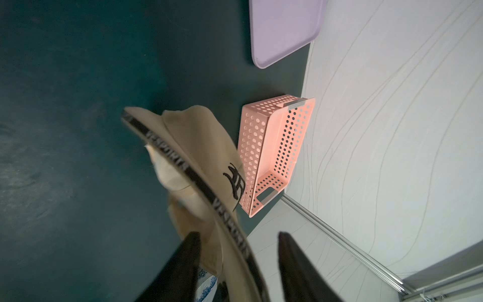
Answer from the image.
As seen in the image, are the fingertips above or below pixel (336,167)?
Below.
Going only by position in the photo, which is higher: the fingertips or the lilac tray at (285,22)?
The lilac tray at (285,22).
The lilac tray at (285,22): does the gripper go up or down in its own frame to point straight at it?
Up.
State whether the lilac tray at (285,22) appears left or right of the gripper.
Right.
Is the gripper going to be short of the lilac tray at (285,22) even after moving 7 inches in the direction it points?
Yep.
